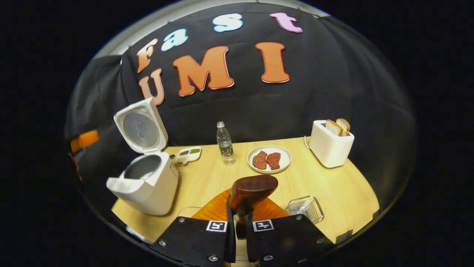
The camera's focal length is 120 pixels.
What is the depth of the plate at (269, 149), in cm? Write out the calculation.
Real size ≈ 20.2 cm
Edge pixels: (247, 159), (291, 159)
Size in pixels = 291 - 247 = 44 px
Distance from the camera = focal length * real size / size in pixels = 120 * 20.2 / 44 = 55.1 cm
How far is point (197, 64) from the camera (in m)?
0.544
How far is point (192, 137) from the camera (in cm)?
79.8
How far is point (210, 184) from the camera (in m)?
0.442
